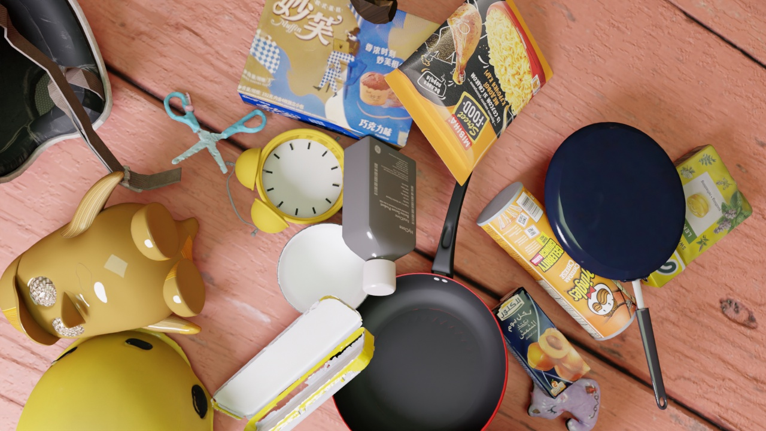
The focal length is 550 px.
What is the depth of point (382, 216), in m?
0.608
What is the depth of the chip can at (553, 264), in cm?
69.7
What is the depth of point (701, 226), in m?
0.715
